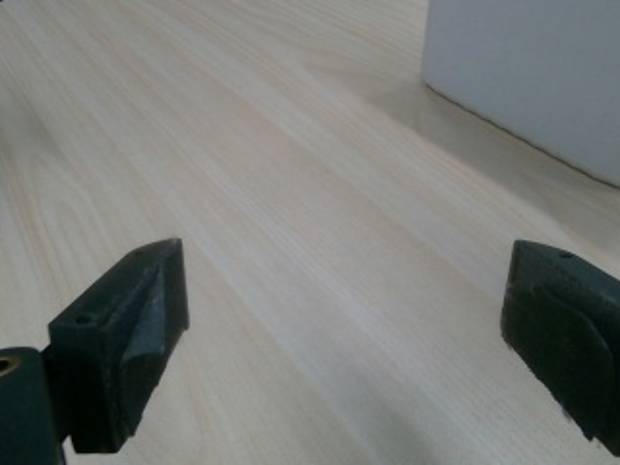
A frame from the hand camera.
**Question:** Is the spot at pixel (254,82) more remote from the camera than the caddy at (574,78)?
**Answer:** Yes.

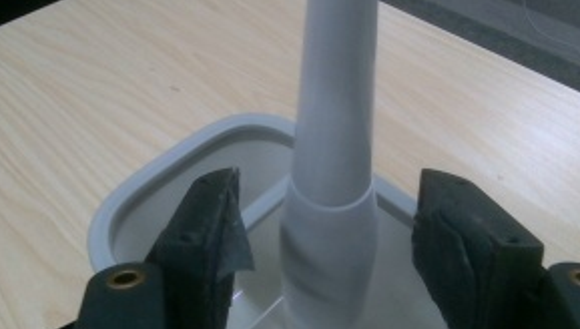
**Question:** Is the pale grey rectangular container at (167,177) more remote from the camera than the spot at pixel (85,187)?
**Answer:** No.

